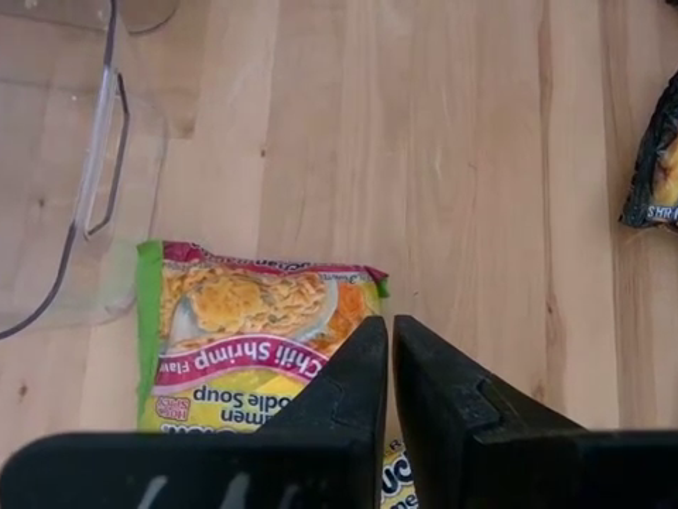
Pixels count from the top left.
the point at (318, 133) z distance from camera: 30.0 centimeters.
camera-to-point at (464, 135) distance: 30.5 centimeters.
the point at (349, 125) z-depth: 30.2 centimeters.
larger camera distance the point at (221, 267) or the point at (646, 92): The point at (646, 92).
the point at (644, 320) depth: 29.0 centimeters.
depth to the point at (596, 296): 29.1 centimeters.
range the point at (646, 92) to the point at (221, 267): 31.8 centimeters.
